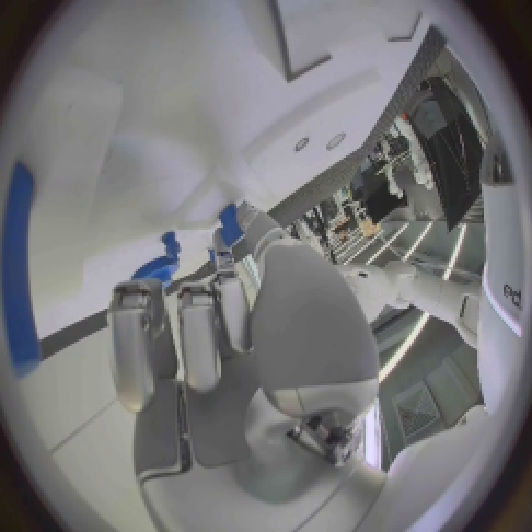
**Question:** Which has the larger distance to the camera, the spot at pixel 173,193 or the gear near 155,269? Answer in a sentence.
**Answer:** It's the gear near 155,269.

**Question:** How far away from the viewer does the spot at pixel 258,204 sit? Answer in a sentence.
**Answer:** It's 18.2 centimeters away.

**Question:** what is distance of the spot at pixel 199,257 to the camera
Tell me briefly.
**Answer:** Around 24.7 centimeters.

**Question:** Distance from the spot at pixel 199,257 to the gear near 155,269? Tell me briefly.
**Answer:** ~11.1 centimeters

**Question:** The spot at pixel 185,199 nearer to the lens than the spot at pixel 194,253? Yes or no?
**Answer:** yes

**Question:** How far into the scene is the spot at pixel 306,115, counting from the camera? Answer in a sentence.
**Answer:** The camera is 7.6 centimeters from the spot at pixel 306,115.

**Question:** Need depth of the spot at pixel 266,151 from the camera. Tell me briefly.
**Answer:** 9.0 centimeters, roughly.

